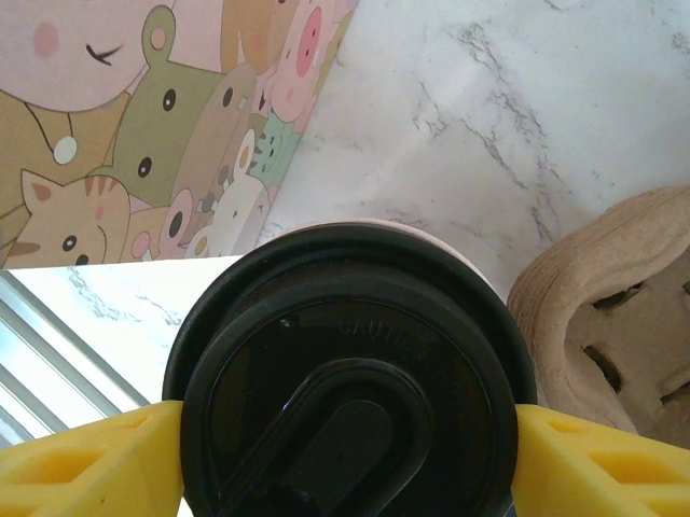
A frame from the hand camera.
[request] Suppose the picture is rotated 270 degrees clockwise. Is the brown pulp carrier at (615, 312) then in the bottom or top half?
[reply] top
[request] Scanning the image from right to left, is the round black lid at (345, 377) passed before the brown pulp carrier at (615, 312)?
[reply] no
